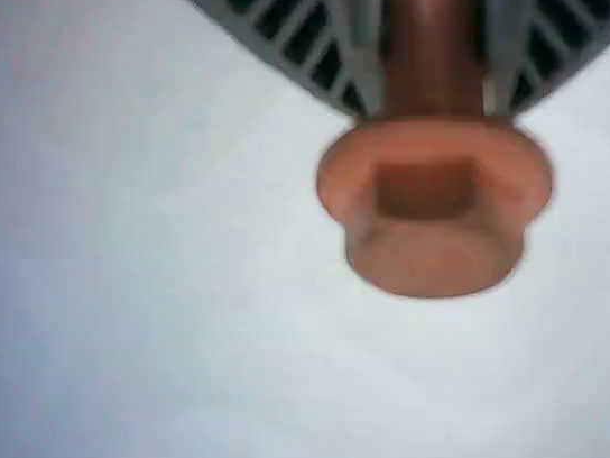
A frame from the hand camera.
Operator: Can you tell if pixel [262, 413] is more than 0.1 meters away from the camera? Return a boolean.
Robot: true
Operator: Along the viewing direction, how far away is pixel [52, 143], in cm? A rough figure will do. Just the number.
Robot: 19
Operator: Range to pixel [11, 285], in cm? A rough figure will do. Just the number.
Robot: 21
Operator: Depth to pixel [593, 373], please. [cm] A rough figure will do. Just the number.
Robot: 23
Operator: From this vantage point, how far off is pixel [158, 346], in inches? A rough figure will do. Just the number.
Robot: 9
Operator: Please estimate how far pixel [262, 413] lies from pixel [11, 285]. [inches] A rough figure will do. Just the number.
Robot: 5
